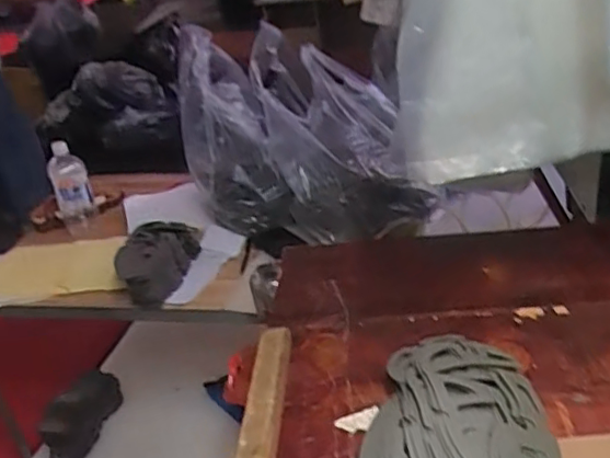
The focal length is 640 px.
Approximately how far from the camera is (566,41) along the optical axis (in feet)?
1.959

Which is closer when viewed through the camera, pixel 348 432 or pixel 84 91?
pixel 348 432

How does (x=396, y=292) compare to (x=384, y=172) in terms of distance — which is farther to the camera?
(x=384, y=172)

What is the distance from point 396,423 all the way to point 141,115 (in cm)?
247.0

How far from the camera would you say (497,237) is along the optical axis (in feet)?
2.962

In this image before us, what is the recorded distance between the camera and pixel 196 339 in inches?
60.71

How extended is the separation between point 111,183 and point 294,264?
0.881 m

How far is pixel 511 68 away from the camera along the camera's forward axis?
59.8cm

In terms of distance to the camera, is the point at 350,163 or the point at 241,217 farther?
the point at 241,217

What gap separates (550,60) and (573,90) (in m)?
0.040

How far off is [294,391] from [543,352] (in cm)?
27.0

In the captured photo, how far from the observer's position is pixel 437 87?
613 mm

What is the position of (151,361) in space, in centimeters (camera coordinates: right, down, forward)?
(-38.4, 33.0, 160.2)

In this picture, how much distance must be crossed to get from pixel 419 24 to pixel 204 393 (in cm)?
116.3

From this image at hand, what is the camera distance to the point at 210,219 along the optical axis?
1391 mm

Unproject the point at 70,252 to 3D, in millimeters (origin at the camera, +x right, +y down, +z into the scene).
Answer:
(-518, 52, 1416)

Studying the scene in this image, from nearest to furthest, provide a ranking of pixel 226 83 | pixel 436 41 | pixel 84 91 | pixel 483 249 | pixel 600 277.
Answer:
pixel 436 41
pixel 600 277
pixel 483 249
pixel 226 83
pixel 84 91

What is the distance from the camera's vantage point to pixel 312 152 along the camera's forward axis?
1.258m

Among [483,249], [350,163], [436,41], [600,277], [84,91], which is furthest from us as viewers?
[84,91]

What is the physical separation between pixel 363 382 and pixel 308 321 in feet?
0.424

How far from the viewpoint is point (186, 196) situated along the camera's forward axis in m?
1.567

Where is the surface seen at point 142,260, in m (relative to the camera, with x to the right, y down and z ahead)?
(-0.299, 0.058, 1.182)

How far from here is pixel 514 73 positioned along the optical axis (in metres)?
0.600
